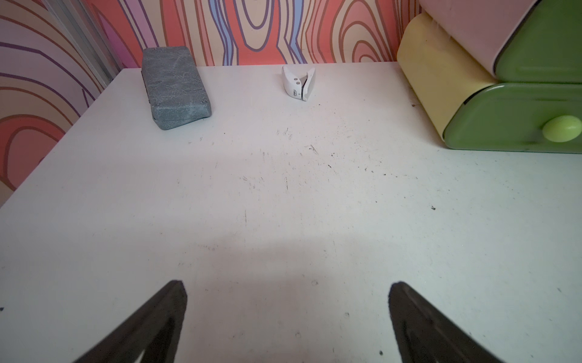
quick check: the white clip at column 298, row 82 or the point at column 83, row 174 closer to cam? It looks like the point at column 83, row 174 is nearer.
